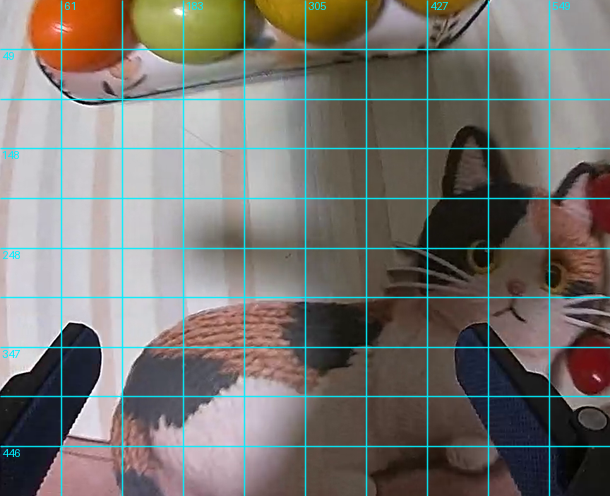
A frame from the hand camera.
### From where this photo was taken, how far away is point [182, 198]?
Around 214 mm

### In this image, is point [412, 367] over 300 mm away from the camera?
No

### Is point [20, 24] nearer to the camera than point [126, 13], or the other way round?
Point [126, 13]

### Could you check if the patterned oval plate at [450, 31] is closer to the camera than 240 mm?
Yes

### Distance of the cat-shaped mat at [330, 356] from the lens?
Around 196 mm

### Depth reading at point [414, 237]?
Around 198 mm

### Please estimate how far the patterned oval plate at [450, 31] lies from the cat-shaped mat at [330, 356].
Around 163 mm

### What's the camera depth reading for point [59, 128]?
Around 231 mm

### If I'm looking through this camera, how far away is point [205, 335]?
Around 204 mm

